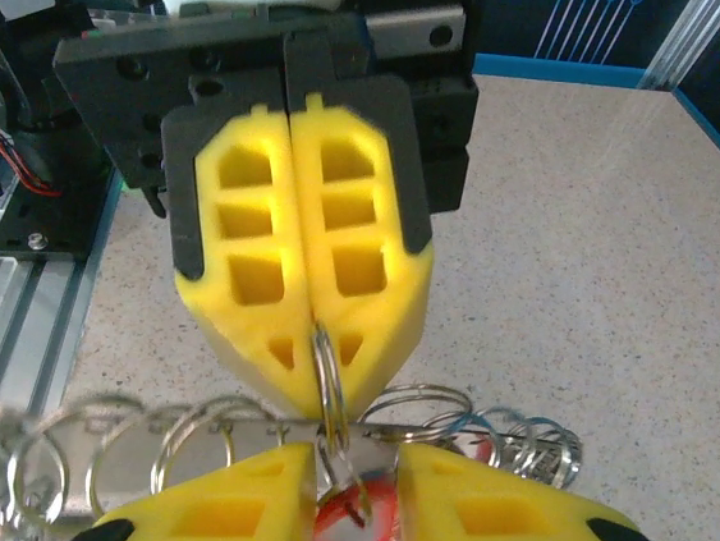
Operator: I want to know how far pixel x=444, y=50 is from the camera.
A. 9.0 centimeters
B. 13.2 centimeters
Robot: B.
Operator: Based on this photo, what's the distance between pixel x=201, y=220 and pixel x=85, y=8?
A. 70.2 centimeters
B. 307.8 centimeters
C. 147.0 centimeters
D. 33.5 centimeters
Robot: D.
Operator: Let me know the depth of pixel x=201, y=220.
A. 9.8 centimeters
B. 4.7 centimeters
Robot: A.
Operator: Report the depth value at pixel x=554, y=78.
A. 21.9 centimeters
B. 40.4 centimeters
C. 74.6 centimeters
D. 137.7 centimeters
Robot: C.
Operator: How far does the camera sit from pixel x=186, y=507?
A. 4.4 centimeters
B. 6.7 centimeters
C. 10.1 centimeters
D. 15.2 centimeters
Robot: B.
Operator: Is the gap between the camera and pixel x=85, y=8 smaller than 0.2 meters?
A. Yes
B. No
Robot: B.
